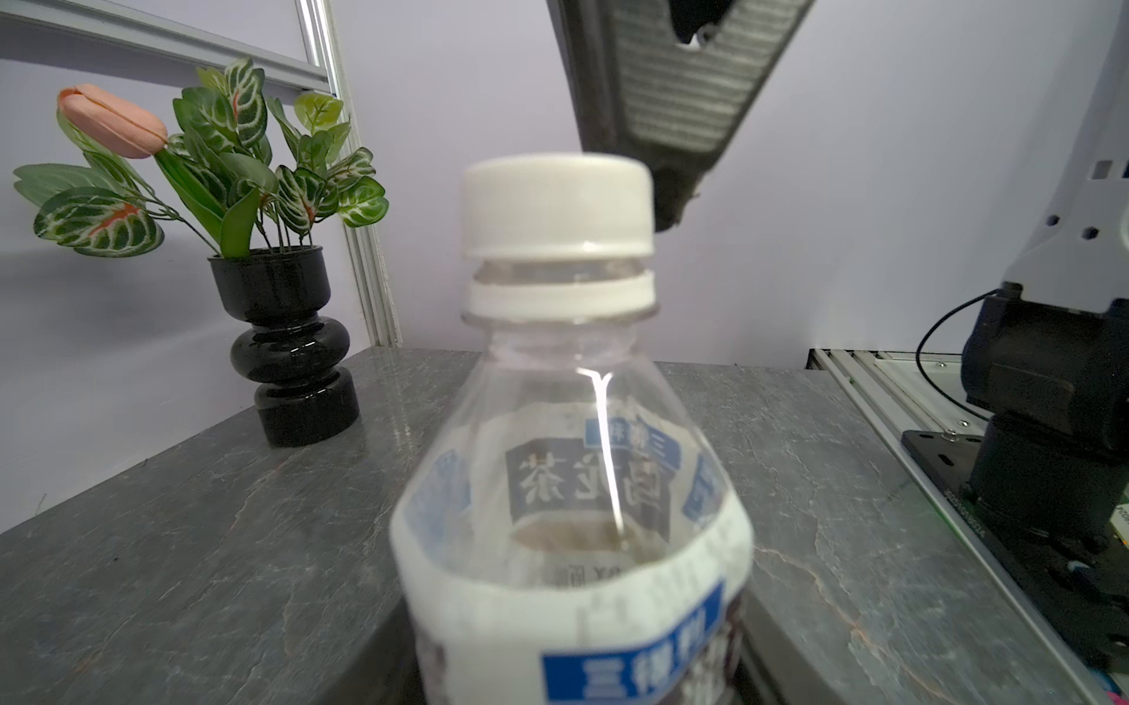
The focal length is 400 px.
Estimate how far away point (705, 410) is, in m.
0.426
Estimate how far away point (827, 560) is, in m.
0.252
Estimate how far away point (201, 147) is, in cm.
29.9
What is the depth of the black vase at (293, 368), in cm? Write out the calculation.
Physical span: about 17.8 cm
Edges: (268, 251), (310, 442)
Apparent span = sqrt((310 - 268)^2 + (442 - 251)^2) = 196 px
Depth = focal length * physical span / apparent span = 400 * 17.8 / 196 = 36.3 cm
